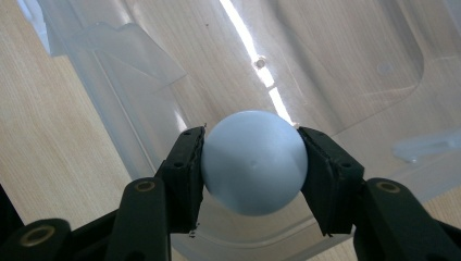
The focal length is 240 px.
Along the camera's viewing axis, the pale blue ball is 0.076 metres out.
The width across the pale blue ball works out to 0.036 metres.
